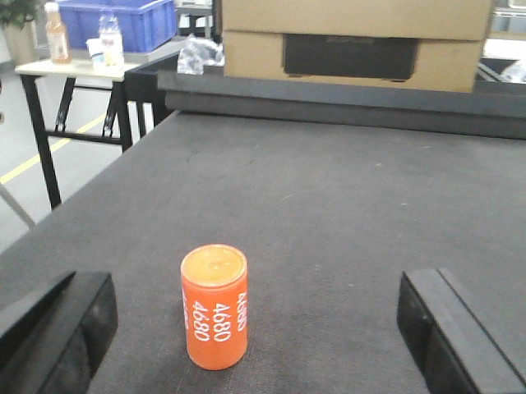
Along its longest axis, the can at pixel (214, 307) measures 9.0 cm.
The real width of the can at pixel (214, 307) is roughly 4.6 cm.
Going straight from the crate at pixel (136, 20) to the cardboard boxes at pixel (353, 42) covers 91.7 cm.
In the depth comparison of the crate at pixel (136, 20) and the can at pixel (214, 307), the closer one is the can.
